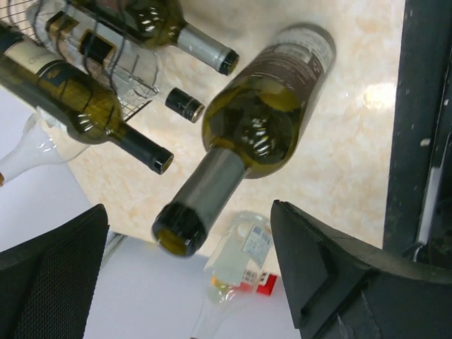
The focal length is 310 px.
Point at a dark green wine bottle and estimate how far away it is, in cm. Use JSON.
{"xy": [151, 19], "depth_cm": 33.9}
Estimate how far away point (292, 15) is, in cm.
33.2
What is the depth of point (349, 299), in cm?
7.8
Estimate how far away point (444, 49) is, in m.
0.291
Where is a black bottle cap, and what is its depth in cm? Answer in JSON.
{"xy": [180, 234], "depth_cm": 15.1}
